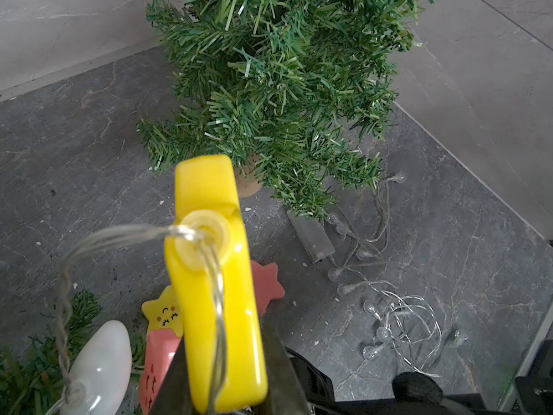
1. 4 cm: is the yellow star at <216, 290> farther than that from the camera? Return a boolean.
True
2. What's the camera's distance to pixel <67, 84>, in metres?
About 0.428 m
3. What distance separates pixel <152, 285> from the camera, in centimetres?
About 36.3 cm
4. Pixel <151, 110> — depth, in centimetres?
About 45.8 cm
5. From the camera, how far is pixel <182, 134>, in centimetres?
About 27.8 cm
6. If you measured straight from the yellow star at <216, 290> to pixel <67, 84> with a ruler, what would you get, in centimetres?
About 52.4 cm
